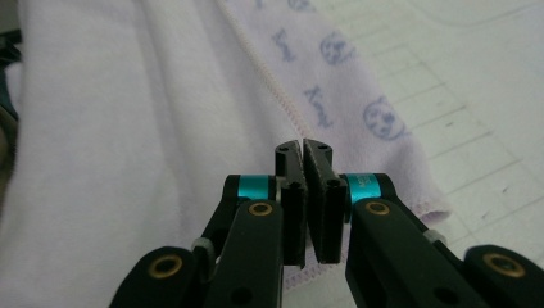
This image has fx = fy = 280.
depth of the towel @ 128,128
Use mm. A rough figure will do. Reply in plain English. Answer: The towel @ 128,128 lies at roughly 163 millimetres from the camera.
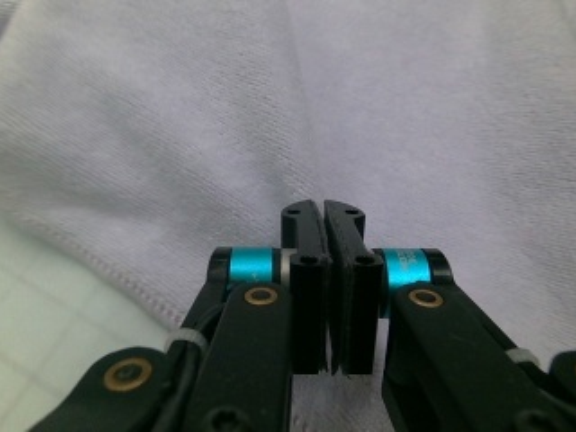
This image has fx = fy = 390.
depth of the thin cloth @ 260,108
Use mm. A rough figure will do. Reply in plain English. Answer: The thin cloth @ 260,108 lies at roughly 116 millimetres from the camera.
